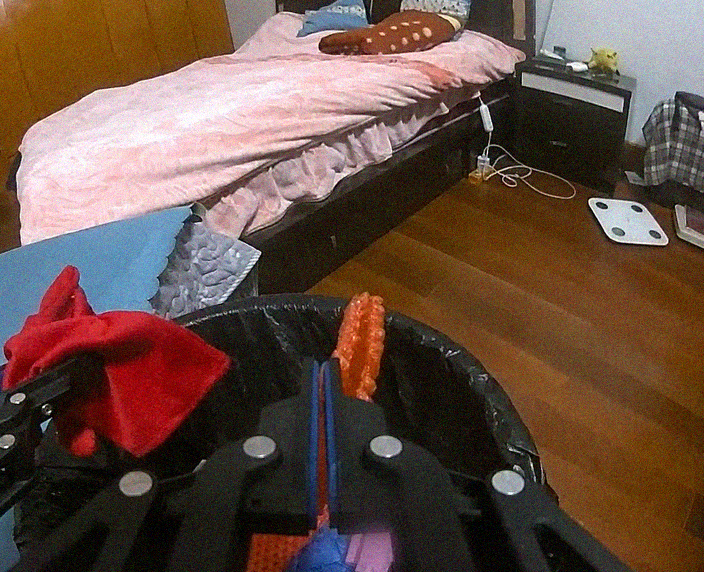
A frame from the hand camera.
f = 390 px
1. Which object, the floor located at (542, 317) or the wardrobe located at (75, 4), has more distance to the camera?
wardrobe
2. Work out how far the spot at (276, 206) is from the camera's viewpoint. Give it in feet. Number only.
3.0
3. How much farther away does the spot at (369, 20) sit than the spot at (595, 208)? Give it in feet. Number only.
2.0
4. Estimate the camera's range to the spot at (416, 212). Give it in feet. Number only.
4.4
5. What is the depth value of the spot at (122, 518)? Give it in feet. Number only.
0.2
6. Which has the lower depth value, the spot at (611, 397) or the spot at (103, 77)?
spot at (611, 397)
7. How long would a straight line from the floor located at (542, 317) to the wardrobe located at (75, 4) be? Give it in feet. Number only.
11.6
